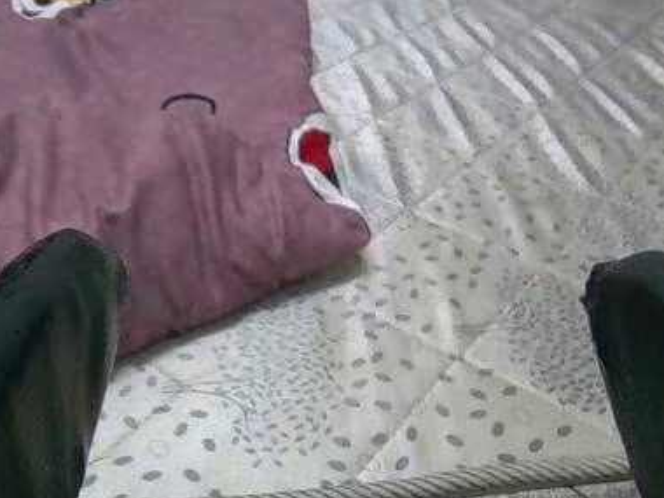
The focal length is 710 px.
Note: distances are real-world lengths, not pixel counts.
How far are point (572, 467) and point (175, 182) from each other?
0.234 m

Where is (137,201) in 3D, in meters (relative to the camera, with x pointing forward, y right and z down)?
(0.351, -0.097, -0.023)

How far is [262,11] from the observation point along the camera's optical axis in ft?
2.310

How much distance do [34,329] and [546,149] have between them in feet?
1.748

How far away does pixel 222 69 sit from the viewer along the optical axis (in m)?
0.577

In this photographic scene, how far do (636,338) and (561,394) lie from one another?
0.286 metres

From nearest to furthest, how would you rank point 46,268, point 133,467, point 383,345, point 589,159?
point 46,268 → point 133,467 → point 383,345 → point 589,159

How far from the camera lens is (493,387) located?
0.362m

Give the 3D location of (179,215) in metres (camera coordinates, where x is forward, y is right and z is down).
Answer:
(0.364, -0.079, -0.017)

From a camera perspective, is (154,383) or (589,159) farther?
(589,159)

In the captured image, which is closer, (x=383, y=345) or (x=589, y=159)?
(x=383, y=345)

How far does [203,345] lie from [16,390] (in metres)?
0.319

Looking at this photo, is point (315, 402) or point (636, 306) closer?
point (636, 306)

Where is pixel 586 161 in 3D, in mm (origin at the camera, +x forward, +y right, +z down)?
(545, 190, -65)

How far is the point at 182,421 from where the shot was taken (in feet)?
1.109

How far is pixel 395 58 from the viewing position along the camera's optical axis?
0.693 metres

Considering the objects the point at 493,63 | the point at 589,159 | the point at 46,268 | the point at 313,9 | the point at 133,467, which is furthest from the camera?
the point at 313,9

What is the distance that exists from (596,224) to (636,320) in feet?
1.347

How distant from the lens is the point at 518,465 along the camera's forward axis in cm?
32.6

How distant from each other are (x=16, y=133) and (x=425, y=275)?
24.3cm

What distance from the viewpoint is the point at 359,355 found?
376mm

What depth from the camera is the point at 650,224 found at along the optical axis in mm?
480

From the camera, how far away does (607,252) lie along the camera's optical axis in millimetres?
455
